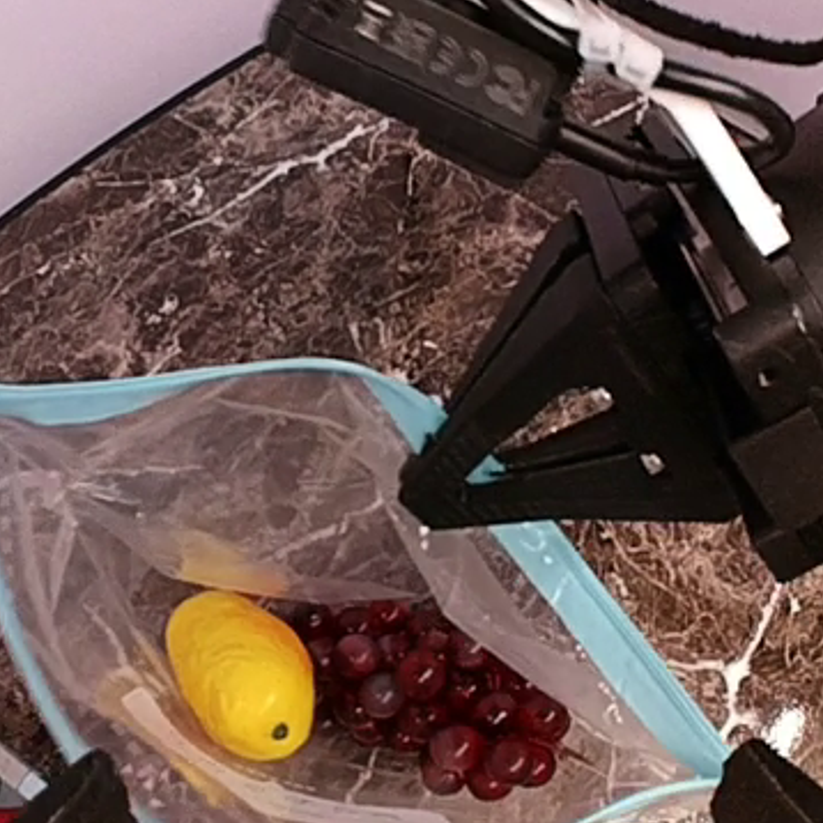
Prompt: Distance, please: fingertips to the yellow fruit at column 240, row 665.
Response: roughly 20.8cm

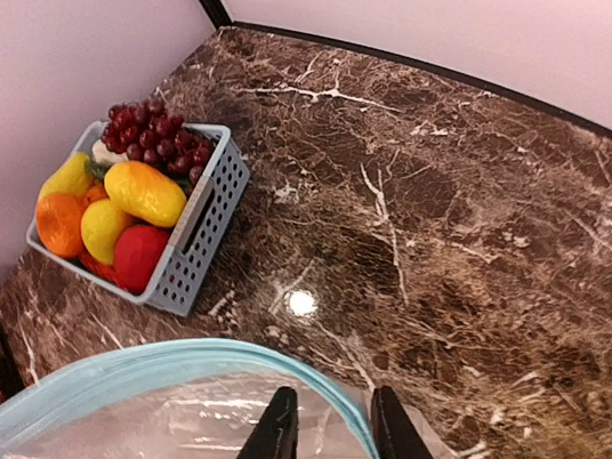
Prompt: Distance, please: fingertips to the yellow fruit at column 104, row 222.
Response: roughly 38.4cm

